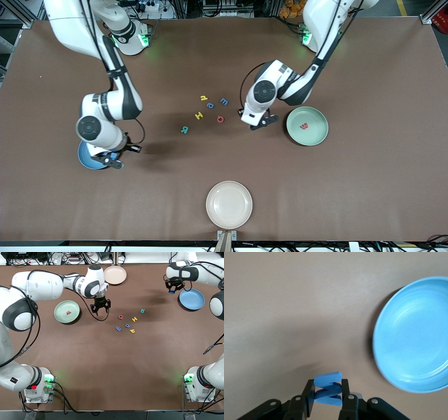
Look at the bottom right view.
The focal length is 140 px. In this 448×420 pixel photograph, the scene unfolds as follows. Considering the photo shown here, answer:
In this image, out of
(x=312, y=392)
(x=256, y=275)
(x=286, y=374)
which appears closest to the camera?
(x=312, y=392)

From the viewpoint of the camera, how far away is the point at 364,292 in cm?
22.9

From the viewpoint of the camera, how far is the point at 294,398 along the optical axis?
0.384ft

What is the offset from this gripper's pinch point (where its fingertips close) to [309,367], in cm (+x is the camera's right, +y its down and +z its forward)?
(-3.8, -0.5, 7.8)

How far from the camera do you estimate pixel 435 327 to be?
0.245 meters

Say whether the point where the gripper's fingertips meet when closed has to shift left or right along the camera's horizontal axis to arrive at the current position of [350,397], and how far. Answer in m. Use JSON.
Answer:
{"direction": "right", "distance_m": 0.023}

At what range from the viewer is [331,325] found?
0.766 ft

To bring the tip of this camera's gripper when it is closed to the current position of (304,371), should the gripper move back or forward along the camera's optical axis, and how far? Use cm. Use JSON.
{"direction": "forward", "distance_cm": 7.9}

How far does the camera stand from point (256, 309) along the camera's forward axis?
21.8 cm

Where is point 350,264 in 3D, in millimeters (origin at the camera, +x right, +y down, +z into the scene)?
(22, -118, 219)

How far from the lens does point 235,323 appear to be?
0.718 feet

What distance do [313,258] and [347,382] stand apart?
0.191m

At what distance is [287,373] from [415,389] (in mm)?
232

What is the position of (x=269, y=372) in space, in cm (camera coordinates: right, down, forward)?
(-11.9, 6.4, 23.7)

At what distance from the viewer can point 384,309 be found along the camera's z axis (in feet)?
0.685

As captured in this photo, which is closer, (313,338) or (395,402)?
(313,338)

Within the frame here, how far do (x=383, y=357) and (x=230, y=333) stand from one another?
26.3 centimetres

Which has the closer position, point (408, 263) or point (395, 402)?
point (408, 263)

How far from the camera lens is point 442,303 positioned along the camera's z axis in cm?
23.7

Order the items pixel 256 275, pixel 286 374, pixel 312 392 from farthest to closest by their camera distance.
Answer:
pixel 286 374, pixel 256 275, pixel 312 392

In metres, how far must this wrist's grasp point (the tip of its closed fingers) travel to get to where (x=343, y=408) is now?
0.067

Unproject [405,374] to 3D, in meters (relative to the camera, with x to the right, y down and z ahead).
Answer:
(0.129, 0.073, 0.254)

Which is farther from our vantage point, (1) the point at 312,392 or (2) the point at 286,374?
(2) the point at 286,374

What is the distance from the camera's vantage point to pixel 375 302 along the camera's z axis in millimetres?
233

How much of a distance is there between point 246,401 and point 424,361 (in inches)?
13.29

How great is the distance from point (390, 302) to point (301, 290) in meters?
0.141

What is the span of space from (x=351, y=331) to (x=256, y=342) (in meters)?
0.162
